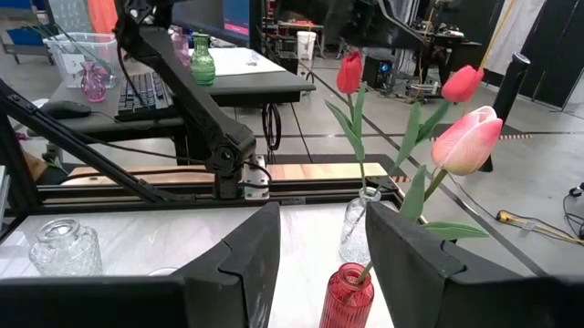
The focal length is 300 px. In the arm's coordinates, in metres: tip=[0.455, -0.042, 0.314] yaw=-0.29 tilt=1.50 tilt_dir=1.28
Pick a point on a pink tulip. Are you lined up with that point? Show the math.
Pink tulip: pixel (463, 147)
Where the gripper would land if lowered straight down: below the picture
Gap right in the picture: about 0.093 m
Gap up in the picture: about 0.080 m
Picture right, in the arm's axes = (cos(yaw), sin(yaw)) = (cos(-0.29), sin(-0.29)) = (0.958, -0.286)
Picture up, in the arm's axes = (-sin(yaw), cos(yaw)) = (0.286, 0.958)
Move = gap right * picture right + gap up * picture up = 0.093 * (0.958, -0.286) + 0.080 * (0.286, 0.958) = (0.112, 0.050) m
New position = tip + move = (0.455, -0.042) + (0.112, 0.050) = (0.567, 0.008) m
Length of the move = sqrt(0.112^2 + 0.050^2) = 0.123 m
Lined up (within 0.02 m)? 0.123 >= 0.02, so no
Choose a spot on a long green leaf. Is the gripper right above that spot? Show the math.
Long green leaf: pixel (412, 206)
Where the gripper would land if lowered straight down: below the picture
Gap right in the picture: about 0.084 m
Gap up in the picture: about 0.103 m
Picture right, in the arm's axes = (cos(yaw), sin(yaw)) = (cos(-0.29), sin(-0.29)) = (0.958, -0.286)
Picture up, in the arm's axes = (-sin(yaw), cos(yaw)) = (0.286, 0.958)
Move = gap right * picture right + gap up * picture up = 0.084 * (0.958, -0.286) + 0.103 * (0.286, 0.958) = (0.110, 0.075) m
New position = tip + move = (0.455, -0.042) + (0.110, 0.075) = (0.565, 0.033) m
Length of the move = sqrt(0.110^2 + 0.075^2) = 0.133 m
Lined up (within 0.02 m)? 0.133 >= 0.02, so no
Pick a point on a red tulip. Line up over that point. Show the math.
Red tulip: pixel (351, 68)
Where the gripper would land if lowered straight down: below the picture
Gap right in the picture: about 0.054 m
Gap up in the picture: about 0.285 m
Picture right, in the arm's axes = (cos(yaw), sin(yaw)) = (cos(-0.29), sin(-0.29)) = (0.958, -0.286)
Picture up, in the arm's axes = (-sin(yaw), cos(yaw)) = (0.286, 0.958)
Move = gap right * picture right + gap up * picture up = 0.054 * (0.958, -0.286) + 0.285 * (0.286, 0.958) = (0.133, 0.258) m
New position = tip + move = (0.455, -0.042) + (0.133, 0.258) = (0.588, 0.216) m
Length of the move = sqrt(0.133^2 + 0.258^2) = 0.290 m
Lined up before the move (within 0.02 m)? 0.290 >= 0.02, so no
